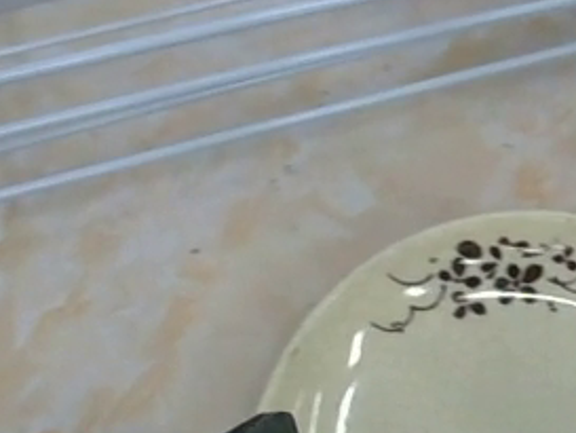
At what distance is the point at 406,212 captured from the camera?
0.28m

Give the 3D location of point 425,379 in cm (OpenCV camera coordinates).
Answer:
(3.8, 4.5, 25.2)

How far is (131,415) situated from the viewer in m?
0.27

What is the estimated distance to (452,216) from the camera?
0.28 metres

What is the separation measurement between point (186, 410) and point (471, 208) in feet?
0.33

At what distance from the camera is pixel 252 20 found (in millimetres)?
260

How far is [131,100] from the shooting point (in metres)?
0.31

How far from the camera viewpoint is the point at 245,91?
30.8 centimetres

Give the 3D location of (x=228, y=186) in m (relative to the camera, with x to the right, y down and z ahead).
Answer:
(-0.016, -0.008, 0.294)

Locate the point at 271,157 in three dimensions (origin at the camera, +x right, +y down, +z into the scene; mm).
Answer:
(-4, -18, 296)

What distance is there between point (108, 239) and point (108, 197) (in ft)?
0.05

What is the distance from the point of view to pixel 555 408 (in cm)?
24.2

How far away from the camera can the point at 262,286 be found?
0.913 feet

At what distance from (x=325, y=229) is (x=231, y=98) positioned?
0.180 feet

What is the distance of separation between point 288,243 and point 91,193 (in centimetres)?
6.1

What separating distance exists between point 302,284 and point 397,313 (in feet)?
0.11

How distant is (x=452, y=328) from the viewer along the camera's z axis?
0.844 ft
